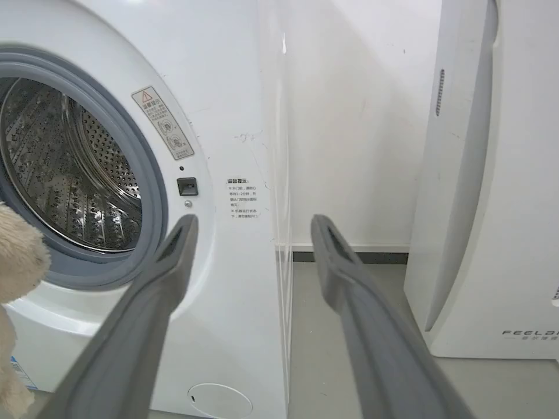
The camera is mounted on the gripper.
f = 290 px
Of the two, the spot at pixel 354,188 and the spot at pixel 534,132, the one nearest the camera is the spot at pixel 534,132.
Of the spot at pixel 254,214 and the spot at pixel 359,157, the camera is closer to the spot at pixel 254,214.
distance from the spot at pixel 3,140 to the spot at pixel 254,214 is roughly 441 mm
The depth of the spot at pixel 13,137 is 406 mm.
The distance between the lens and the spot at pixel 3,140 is 406 mm.
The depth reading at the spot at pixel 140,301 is 70 mm.
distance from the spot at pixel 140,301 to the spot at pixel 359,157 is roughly 805 mm
